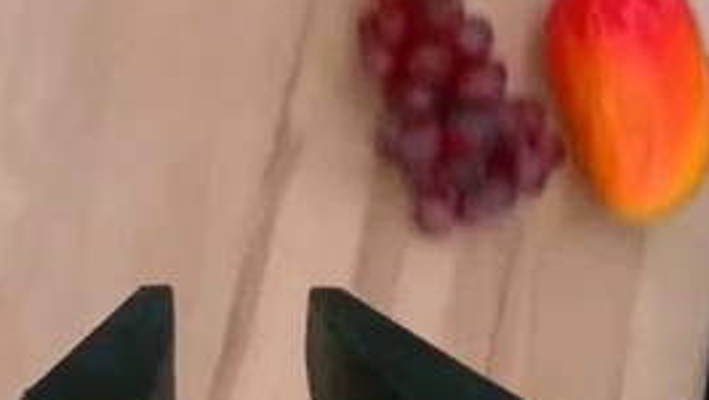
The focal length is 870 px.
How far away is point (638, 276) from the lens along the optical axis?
44.0 centimetres

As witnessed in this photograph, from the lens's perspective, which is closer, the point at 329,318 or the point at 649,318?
the point at 329,318

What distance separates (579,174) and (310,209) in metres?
0.136

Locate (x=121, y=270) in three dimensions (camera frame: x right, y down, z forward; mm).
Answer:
(-94, 29, 339)

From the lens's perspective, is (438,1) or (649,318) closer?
(438,1)

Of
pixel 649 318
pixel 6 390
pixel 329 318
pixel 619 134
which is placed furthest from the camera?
pixel 649 318

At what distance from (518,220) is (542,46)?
85 millimetres

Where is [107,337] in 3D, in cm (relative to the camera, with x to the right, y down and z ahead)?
(-2.6, 1.4, 8.7)

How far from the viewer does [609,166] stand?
15.86 inches

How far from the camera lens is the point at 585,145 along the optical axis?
40.9 centimetres

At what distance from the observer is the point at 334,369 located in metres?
0.097

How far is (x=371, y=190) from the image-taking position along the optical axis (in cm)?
38.9

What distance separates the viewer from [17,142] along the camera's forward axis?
32.7 cm

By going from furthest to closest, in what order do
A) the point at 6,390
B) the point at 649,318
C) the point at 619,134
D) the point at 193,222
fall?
1. the point at 649,318
2. the point at 619,134
3. the point at 193,222
4. the point at 6,390

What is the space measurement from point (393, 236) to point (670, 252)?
14.3 cm

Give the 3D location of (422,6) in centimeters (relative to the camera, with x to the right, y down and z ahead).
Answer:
(2.5, -7.8, 35.8)

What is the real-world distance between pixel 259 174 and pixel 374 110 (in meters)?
0.062

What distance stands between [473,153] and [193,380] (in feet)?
0.478

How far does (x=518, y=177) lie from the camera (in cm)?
37.9

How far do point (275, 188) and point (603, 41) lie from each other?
15.2 centimetres

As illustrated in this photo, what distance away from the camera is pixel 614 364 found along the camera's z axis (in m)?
0.428

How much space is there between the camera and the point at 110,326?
91 mm

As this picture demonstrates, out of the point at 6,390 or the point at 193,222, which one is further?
the point at 193,222
